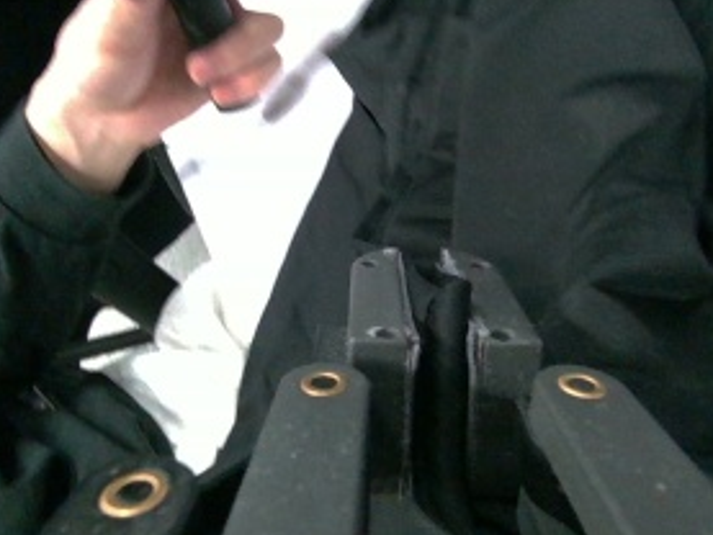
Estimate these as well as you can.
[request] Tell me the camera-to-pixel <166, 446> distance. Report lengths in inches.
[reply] 13.8 in.
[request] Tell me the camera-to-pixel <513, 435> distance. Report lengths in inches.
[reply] 3.0 in.
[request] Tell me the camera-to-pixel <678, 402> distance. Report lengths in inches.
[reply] 4.2 in.
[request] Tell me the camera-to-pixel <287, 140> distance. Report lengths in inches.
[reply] 11.0 in.
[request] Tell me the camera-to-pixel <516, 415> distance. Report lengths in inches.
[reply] 2.9 in.
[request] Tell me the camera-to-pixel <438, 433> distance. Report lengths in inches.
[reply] 3.2 in.
